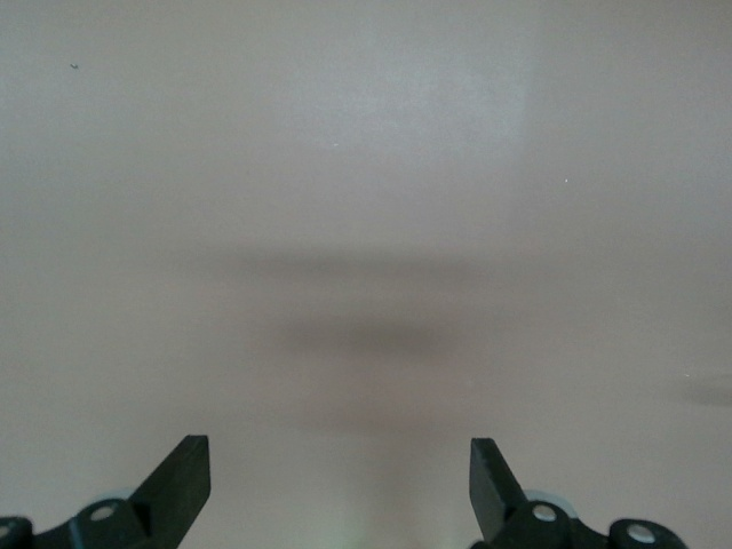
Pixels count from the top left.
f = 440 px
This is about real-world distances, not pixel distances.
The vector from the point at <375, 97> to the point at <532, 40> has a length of 0.18 m.
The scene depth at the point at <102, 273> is 0.57 m.
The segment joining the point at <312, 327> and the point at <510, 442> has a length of 0.31 m.
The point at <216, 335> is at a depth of 0.58 m.
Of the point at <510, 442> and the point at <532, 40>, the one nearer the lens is the point at <532, 40>.
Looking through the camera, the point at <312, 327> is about 0.58 m away.
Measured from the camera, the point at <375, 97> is 0.51 m away.
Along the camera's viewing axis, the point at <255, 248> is 0.55 m out.
